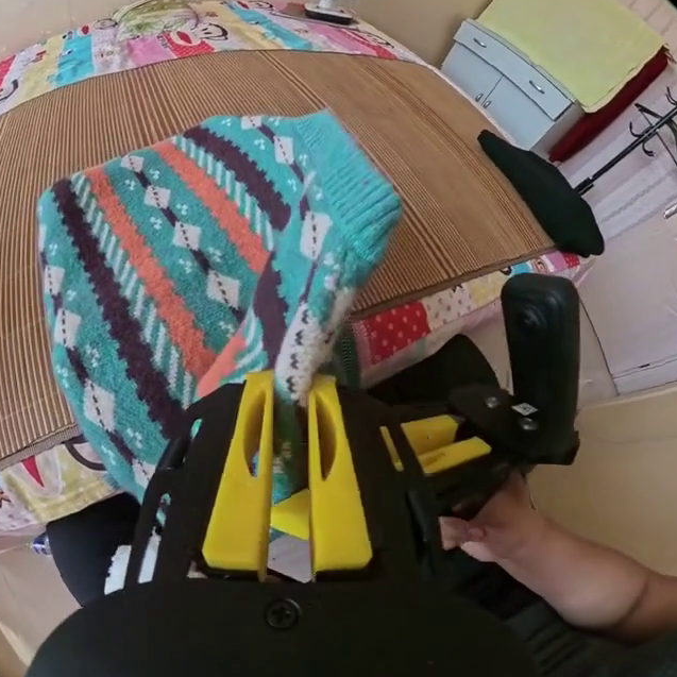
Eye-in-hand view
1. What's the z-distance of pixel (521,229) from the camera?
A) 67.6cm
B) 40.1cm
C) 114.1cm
A
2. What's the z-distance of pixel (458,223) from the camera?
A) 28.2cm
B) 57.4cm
B
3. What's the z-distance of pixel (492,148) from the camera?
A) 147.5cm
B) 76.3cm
B
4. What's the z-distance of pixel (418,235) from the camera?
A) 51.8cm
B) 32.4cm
A
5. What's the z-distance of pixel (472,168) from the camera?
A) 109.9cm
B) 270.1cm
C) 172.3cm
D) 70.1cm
D
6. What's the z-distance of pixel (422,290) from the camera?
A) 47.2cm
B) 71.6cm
A
